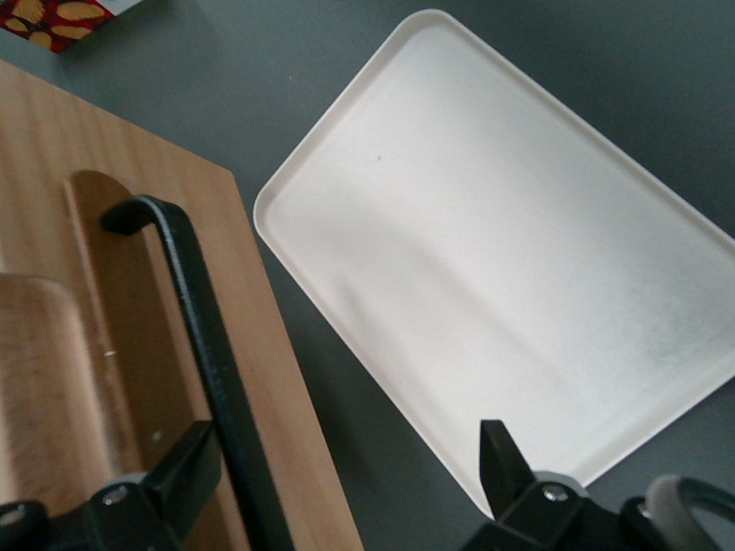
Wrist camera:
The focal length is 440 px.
depth at the spot at pixel column 446, row 501: 37 cm.
estimated depth of the spot at pixel column 694, row 26: 32 cm.
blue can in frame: No.
